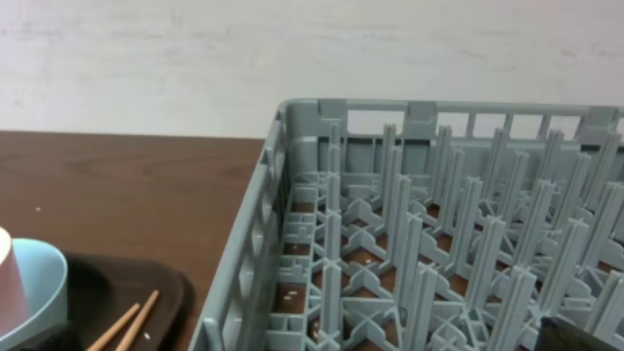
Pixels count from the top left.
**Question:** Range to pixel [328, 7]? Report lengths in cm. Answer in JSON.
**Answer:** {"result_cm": 52.7}

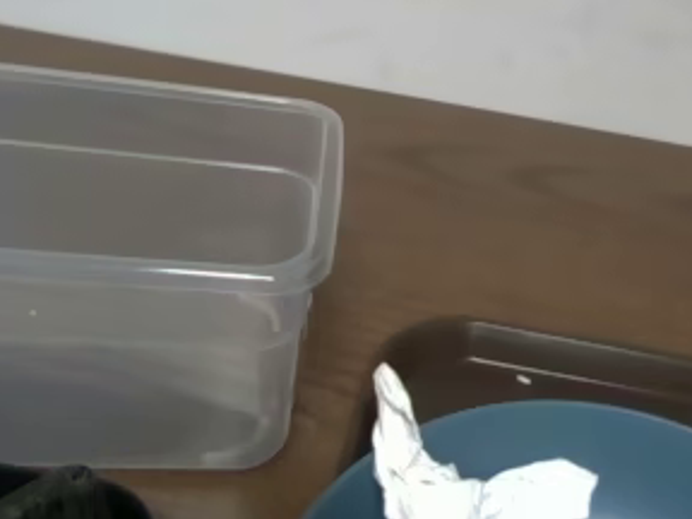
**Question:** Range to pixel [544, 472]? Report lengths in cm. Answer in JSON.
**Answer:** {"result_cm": 26.7}

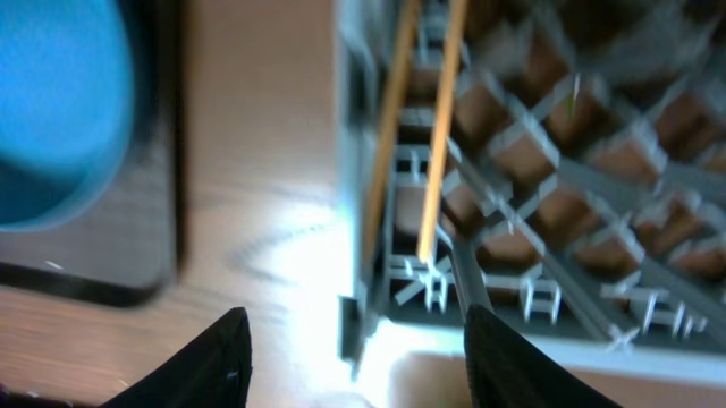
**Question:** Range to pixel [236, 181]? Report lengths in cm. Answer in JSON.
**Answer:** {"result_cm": 24.9}

